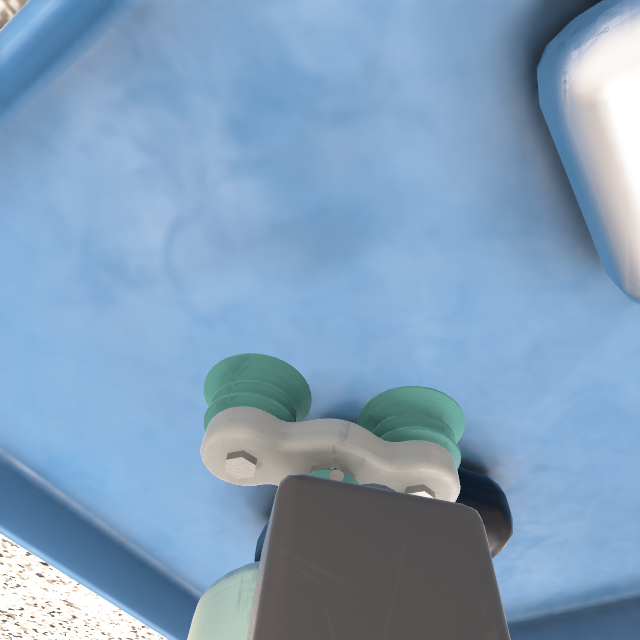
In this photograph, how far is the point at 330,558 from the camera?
0.209 ft

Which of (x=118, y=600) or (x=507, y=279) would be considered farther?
(x=118, y=600)

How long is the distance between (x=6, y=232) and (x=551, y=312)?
0.897 feet

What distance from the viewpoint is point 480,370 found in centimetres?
27.3

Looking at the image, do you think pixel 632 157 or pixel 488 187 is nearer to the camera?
pixel 632 157

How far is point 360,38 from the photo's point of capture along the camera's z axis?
18.8 cm

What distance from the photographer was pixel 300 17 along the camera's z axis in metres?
0.185

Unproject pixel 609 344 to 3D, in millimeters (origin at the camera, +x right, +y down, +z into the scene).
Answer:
(150, 13, 258)

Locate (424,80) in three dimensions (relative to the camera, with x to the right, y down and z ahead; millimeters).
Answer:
(41, -94, 194)

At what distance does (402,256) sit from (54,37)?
0.162m

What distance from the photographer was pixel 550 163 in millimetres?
209

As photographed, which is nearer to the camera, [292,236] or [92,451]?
[292,236]

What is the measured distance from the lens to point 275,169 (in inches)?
8.58

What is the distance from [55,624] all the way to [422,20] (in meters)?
0.609

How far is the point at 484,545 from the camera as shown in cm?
7.0

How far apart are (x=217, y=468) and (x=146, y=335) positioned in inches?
6.32

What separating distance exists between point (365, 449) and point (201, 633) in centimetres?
5.6

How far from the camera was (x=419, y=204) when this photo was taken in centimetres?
22.2

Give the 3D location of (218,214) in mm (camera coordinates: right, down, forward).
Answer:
(-47, -49, 231)

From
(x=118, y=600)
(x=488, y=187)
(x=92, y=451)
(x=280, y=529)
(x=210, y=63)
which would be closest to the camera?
(x=280, y=529)

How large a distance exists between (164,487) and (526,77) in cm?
32.5

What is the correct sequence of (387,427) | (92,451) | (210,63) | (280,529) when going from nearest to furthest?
1. (280,529)
2. (387,427)
3. (210,63)
4. (92,451)

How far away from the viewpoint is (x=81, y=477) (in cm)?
34.9
